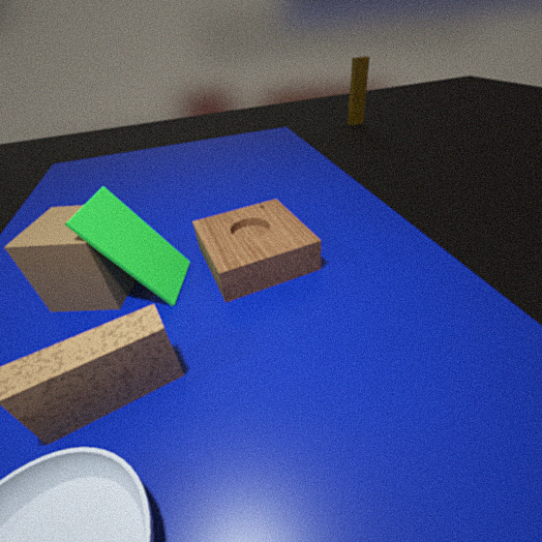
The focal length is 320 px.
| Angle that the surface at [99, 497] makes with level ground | 0 deg |
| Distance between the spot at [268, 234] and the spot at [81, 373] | 201 millimeters |
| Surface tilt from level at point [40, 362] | 0 deg |
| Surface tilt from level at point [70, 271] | 90 deg |
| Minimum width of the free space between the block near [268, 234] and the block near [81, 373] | 66 millimeters |
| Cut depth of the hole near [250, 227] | 10 millimeters |
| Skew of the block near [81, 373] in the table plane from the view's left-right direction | 31 deg |
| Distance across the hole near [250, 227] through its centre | 43 millimeters |
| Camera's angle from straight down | 51 deg |
